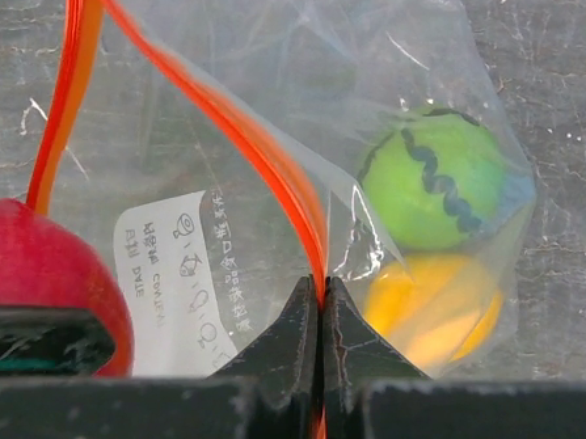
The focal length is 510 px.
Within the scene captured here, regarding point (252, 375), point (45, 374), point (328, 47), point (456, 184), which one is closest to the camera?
point (252, 375)

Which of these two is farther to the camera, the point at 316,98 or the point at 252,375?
the point at 316,98

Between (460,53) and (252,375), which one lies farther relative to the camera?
(460,53)

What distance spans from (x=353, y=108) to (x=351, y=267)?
106 millimetres

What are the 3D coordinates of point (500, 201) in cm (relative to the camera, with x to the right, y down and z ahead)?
(13.7, -1.2, 32.9)

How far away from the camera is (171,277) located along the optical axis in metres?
0.344

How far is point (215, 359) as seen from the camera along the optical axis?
1.118 ft

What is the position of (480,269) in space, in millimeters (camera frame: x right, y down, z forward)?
(122, 32, 325)

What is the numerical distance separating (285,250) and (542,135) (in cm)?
19.1

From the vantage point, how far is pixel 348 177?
0.333 m

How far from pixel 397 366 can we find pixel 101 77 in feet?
1.069

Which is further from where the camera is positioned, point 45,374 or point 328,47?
point 328,47

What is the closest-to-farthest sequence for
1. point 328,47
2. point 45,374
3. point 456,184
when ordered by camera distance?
point 45,374, point 456,184, point 328,47

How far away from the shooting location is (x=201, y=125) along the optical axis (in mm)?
347

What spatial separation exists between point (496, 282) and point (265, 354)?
0.279 metres

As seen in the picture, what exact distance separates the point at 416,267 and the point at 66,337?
245mm

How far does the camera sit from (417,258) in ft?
1.047

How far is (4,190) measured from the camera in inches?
13.82

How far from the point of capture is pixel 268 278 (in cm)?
34.1

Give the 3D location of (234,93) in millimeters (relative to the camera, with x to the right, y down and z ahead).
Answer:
(-39, -84, 345)

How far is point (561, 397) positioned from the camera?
3.3 cm

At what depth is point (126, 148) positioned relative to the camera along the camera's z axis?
0.348 m

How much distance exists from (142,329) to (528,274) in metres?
0.261
